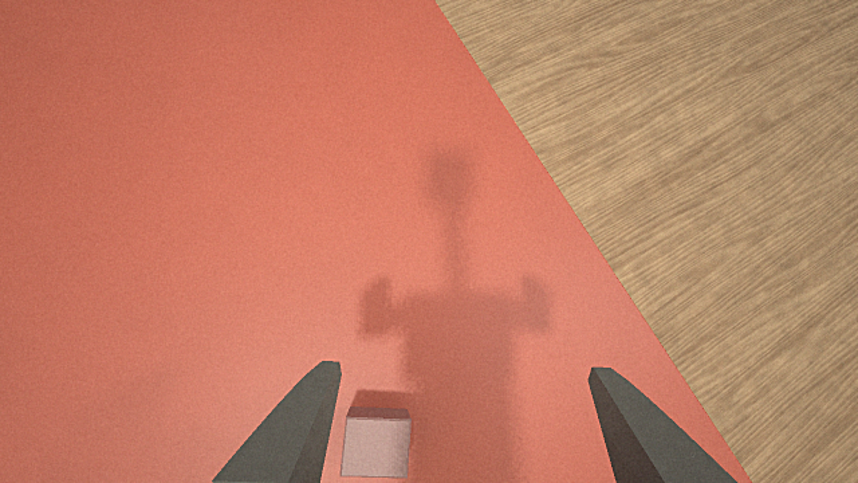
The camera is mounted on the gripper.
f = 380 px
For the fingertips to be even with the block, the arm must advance 41 millimeters.
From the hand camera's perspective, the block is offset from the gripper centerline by 115 millimeters down.
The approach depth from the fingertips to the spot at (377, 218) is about 179 millimeters.
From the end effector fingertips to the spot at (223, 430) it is 211 millimeters.
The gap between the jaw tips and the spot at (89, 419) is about 271 millimeters.
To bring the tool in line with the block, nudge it left.
